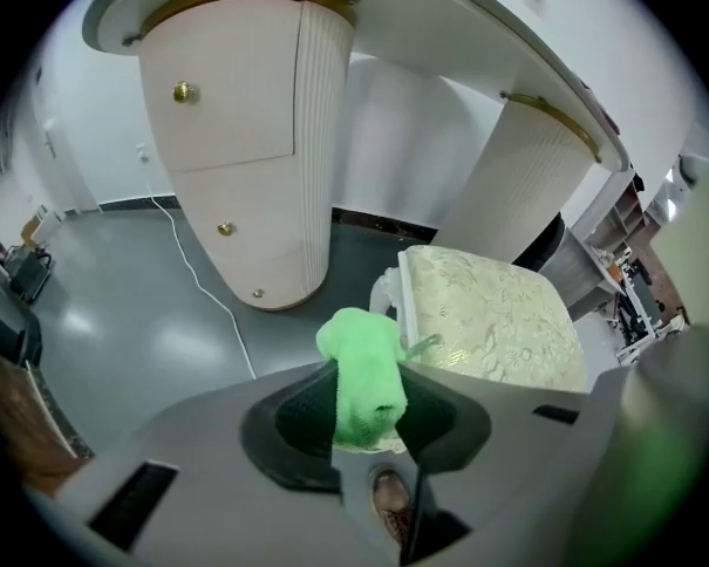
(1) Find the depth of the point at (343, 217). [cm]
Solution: 83.1 cm
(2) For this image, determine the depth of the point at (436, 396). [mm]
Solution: 65 mm
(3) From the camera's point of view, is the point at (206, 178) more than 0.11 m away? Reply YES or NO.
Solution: YES
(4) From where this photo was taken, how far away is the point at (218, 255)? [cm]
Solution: 32.7 cm
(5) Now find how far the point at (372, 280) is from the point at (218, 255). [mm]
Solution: 518 mm
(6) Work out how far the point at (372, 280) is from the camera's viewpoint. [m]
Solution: 0.693 m
